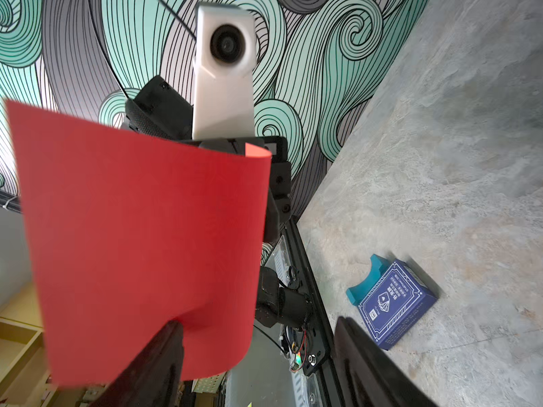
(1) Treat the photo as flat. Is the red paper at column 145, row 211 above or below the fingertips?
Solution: In the photo, the red paper at column 145, row 211 is above the fingertips.
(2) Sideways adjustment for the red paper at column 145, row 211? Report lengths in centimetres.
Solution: My estimate is 3.7 centimetres left.
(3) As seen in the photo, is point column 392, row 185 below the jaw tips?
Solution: No.
